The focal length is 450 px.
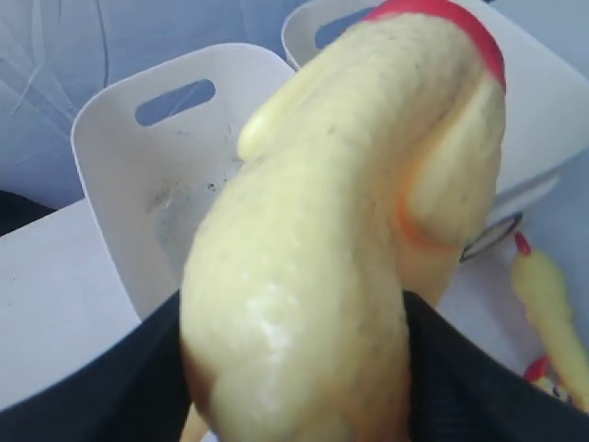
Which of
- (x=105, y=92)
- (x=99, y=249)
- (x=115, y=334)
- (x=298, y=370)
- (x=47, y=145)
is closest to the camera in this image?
(x=298, y=370)

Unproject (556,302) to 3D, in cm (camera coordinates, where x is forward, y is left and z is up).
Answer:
(35.1, -20.1, -7.8)

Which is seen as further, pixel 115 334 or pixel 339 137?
pixel 115 334

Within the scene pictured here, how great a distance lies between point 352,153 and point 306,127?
0.042 ft

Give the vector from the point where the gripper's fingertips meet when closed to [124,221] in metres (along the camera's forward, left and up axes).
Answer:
(0.262, 0.143, 0.014)

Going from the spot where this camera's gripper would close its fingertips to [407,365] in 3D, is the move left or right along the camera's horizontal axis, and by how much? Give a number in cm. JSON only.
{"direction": "right", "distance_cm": 2.2}

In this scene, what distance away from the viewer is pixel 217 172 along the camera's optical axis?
0.487m

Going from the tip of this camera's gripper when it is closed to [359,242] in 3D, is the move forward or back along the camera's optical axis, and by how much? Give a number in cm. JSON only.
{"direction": "back", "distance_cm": 3.0}

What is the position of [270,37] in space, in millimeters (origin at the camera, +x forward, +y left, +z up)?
(640, 33, 229)

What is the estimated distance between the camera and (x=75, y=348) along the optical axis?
0.395 metres

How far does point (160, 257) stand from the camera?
42.8 cm

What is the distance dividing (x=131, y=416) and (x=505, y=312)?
391 mm

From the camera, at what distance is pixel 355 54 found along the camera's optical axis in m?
0.116

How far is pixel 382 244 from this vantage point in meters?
0.098

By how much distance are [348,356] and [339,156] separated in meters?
0.041

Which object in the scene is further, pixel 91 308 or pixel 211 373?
pixel 91 308

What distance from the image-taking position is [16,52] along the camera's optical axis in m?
0.493

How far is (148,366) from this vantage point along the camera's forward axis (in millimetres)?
80

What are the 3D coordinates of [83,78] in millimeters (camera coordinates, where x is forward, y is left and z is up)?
(552, 254, 147)

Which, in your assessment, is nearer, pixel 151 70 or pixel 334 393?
pixel 334 393

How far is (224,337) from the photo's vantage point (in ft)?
0.267

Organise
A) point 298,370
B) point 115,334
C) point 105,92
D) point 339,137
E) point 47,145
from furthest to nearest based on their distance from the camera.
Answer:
1. point 47,145
2. point 115,334
3. point 105,92
4. point 339,137
5. point 298,370

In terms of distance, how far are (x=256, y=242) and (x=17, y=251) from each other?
460mm

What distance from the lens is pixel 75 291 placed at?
427 millimetres

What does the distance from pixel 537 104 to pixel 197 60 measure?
0.942 feet

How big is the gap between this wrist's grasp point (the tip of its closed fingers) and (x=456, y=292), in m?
0.326

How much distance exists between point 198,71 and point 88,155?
0.383 feet
